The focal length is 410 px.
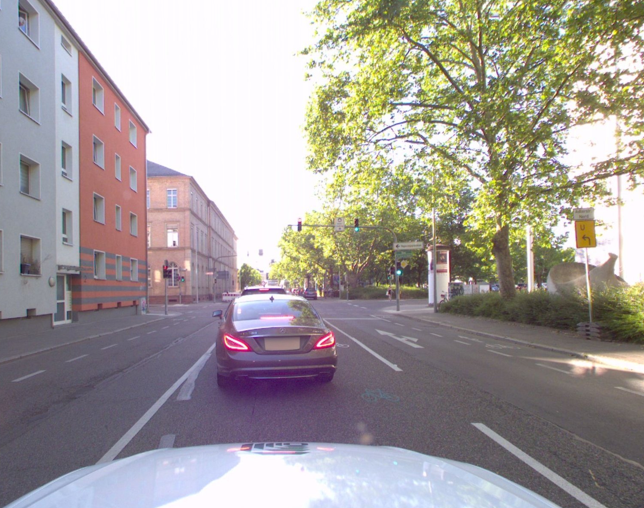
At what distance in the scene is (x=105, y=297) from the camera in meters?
19.5

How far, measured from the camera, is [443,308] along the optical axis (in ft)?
74.3

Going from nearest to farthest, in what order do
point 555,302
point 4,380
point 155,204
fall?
point 4,380 < point 555,302 < point 155,204

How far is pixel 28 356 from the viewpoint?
936cm

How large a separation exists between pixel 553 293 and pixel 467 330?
297cm

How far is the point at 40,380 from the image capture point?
22.1ft

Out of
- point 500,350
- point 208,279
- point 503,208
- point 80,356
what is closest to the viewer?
point 80,356

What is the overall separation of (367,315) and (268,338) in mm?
17569

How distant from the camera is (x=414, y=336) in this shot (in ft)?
43.4

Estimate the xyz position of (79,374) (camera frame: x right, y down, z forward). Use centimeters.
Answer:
(-474, 229, 736)

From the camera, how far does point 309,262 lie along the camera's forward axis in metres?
68.7

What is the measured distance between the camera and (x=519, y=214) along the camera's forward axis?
19.3 metres

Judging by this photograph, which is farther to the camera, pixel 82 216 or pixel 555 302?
pixel 82 216

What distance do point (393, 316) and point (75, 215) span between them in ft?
52.8

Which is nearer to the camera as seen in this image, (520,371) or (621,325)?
(520,371)

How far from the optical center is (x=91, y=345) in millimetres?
11369

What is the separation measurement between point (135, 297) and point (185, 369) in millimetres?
18476

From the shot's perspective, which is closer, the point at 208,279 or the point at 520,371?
the point at 520,371

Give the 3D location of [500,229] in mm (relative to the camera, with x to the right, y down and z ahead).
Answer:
(7078, -925, 18121)

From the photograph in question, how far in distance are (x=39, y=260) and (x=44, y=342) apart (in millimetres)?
4115

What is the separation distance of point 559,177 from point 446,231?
99.6ft

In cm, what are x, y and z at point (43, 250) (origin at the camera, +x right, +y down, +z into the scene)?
(-1032, -16, 1412)

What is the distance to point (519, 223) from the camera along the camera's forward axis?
19468 millimetres
